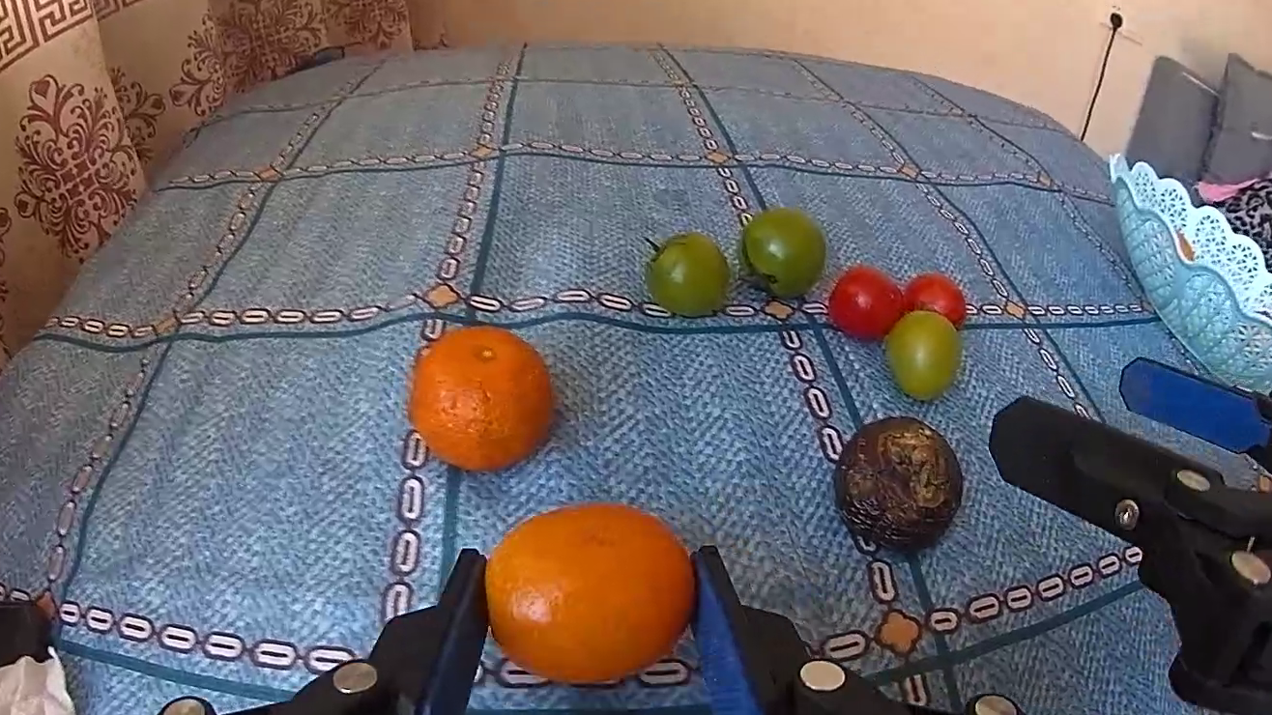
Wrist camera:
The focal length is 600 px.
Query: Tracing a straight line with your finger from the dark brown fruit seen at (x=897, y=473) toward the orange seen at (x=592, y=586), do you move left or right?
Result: left
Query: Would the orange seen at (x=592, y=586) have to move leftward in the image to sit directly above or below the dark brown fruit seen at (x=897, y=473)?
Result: no
